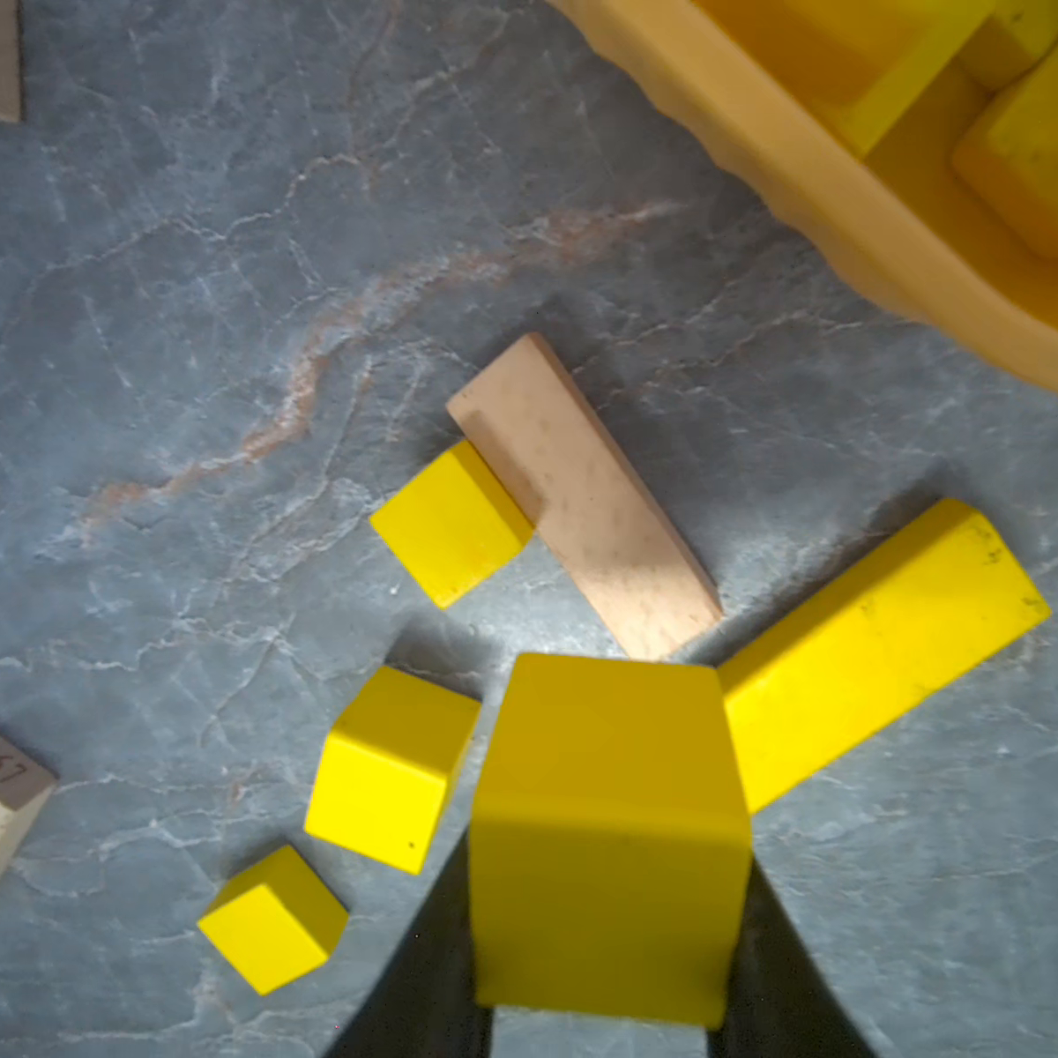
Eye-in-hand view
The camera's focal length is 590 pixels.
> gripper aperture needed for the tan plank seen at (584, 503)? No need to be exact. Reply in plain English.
1 inch, roughly.
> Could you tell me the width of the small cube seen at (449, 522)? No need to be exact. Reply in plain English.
Approximately 1 inch.
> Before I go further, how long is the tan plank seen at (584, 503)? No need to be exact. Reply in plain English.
My estimate is 3 inches.
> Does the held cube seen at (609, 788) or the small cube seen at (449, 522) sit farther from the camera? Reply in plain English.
The small cube.
